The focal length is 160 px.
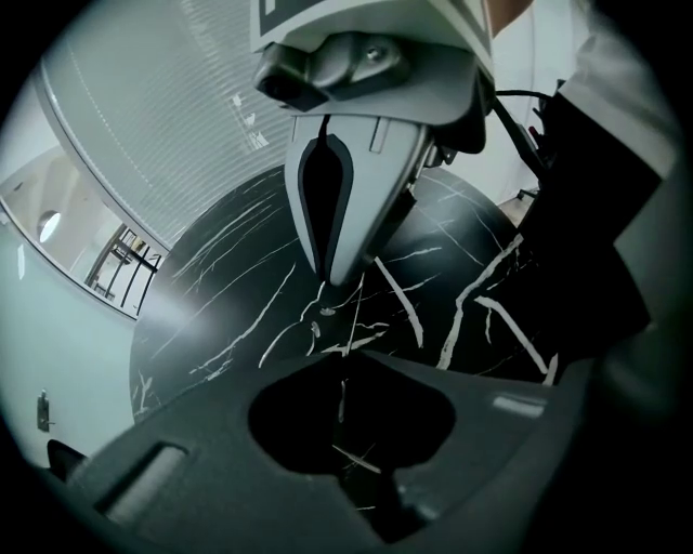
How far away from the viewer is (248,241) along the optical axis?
0.827 feet

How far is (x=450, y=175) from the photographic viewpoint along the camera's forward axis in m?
0.228

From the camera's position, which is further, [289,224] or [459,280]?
[289,224]

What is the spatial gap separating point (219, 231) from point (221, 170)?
1.013 ft

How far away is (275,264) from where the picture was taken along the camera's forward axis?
20.7cm

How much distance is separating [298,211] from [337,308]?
0.314 ft

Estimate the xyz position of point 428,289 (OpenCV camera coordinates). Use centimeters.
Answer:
(7.9, 1.6, 14.4)

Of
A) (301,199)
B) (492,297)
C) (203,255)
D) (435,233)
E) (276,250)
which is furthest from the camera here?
(203,255)

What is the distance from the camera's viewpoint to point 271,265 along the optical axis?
208mm

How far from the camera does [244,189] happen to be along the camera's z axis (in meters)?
0.401

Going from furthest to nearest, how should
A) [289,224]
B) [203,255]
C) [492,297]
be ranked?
[203,255] > [289,224] > [492,297]

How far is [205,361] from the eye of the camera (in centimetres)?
15.3

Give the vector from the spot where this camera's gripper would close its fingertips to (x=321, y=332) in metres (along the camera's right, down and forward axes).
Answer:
(-0.030, 0.003, 0.037)

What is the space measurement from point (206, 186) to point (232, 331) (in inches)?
22.88

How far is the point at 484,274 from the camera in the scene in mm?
135

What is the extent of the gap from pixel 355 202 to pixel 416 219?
0.151 m

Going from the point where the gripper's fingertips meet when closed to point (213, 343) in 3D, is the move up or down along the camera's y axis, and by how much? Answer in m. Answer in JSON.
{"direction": "down", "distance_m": 0.037}

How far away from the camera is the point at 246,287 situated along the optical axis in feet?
0.653

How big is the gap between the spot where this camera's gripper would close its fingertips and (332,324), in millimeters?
44

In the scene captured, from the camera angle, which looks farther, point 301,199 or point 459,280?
point 459,280

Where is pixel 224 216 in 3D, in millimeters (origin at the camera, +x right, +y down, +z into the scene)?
(-295, -136, 340)

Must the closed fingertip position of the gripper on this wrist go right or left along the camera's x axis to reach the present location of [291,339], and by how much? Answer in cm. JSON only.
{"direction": "left", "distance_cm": 6.0}

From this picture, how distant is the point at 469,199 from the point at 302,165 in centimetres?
23.4

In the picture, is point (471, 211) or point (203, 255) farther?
point (203, 255)

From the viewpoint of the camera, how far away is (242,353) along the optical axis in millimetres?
151

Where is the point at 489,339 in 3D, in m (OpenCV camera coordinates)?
(0.123, 0.057, 0.106)

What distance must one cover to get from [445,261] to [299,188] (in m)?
0.151
